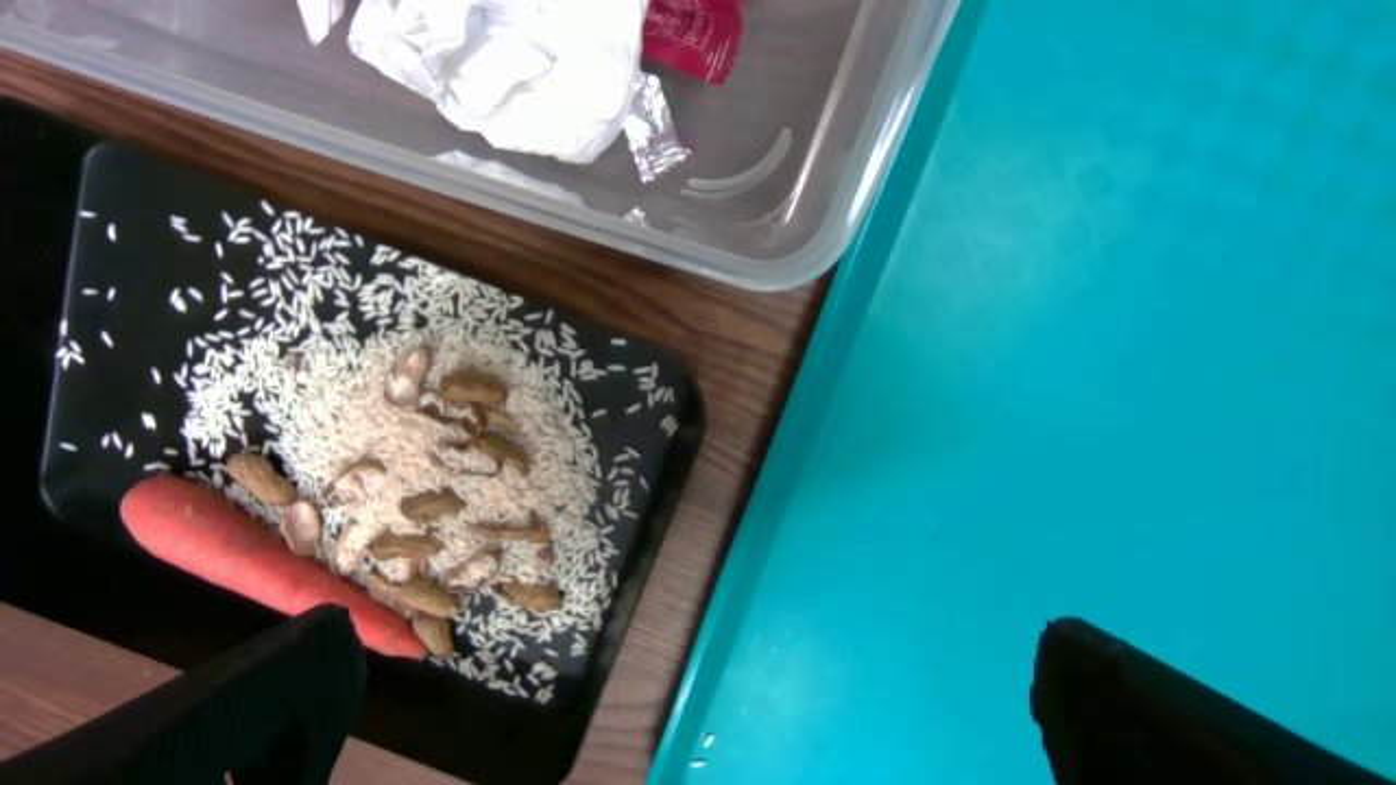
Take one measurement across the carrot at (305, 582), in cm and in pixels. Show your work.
Real span ~ 12.8 cm
Edges: (128, 494), (419, 640)
Span in pixels = sqrt((419 - 128)**2 + (640 - 494)**2) = 326 px
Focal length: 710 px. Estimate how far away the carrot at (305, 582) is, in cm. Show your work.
Distance = focal length * real span / span in pixels = 710 * 12.8 / 326 = 27.9 cm
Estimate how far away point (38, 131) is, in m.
0.260
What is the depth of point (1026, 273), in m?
0.249
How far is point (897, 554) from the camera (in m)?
0.277
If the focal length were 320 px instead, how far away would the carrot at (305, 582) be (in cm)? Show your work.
Distance = focal length * real span / span in pixels = 320 * 12.8 / 326 = 12.6 cm
